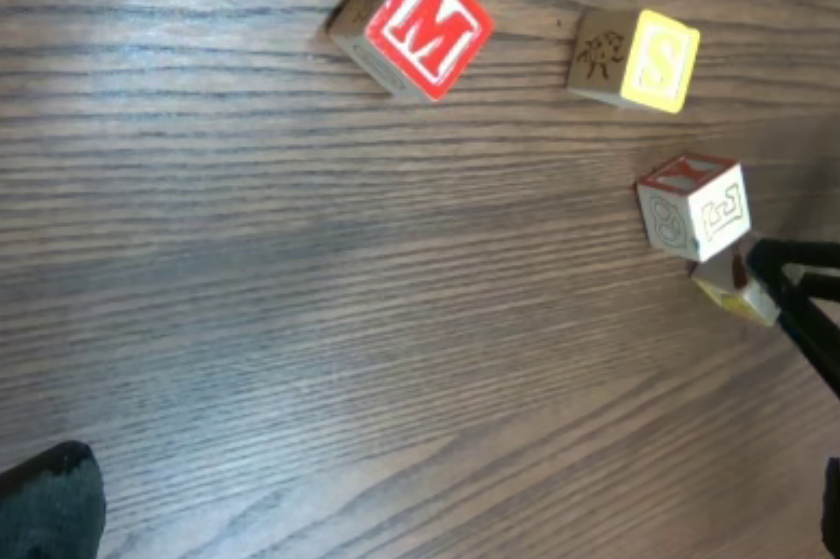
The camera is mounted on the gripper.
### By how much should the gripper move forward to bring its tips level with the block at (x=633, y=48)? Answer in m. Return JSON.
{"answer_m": 0.165}

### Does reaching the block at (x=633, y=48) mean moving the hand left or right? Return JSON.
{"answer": "right"}

